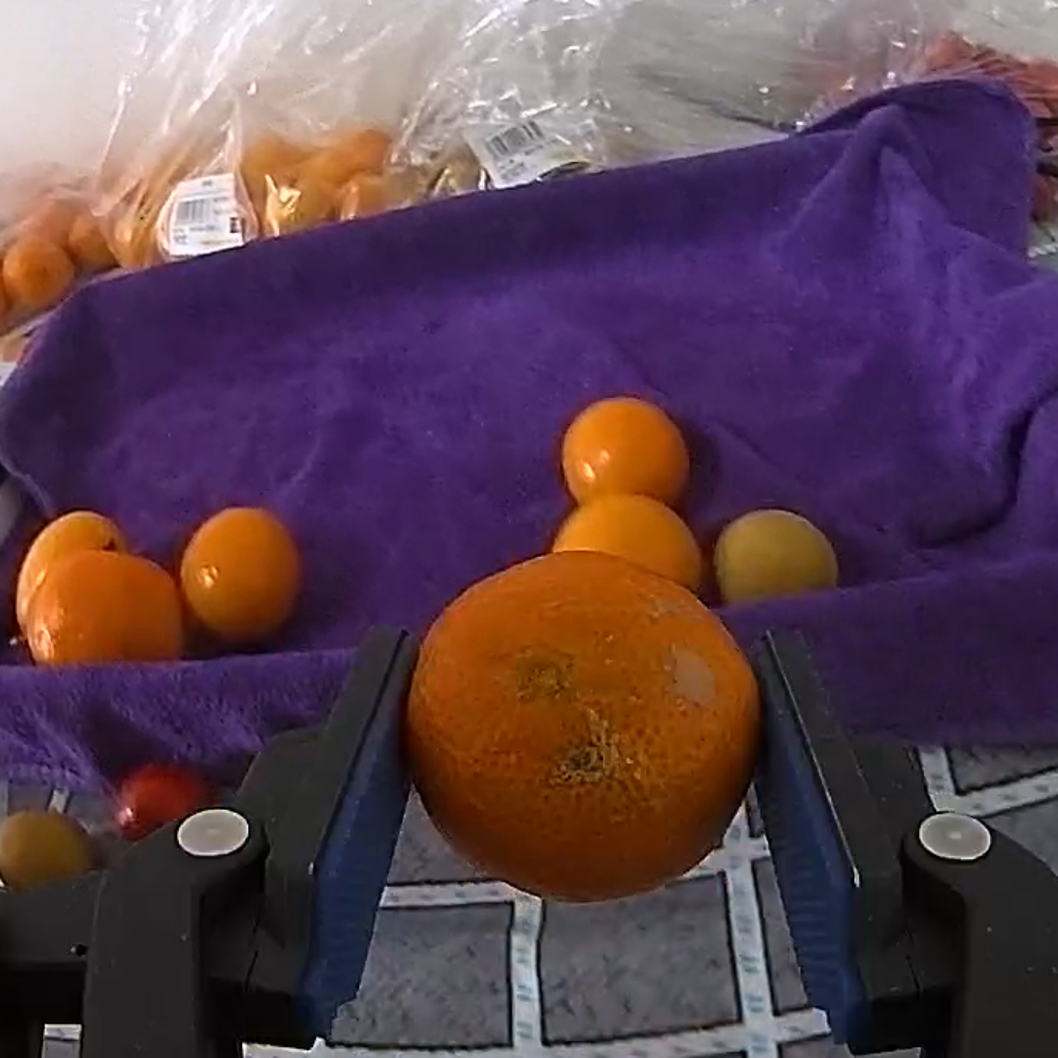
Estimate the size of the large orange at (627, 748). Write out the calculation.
Physical span ≈ 3.9 cm
Endpoints: (420, 653), (741, 801)
Apparent span = sqrt((741 - 420)^2 + (801 - 653)^2) = 353 px
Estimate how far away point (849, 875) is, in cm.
7.1
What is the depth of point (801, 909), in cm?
8.1
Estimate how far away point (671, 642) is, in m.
0.102
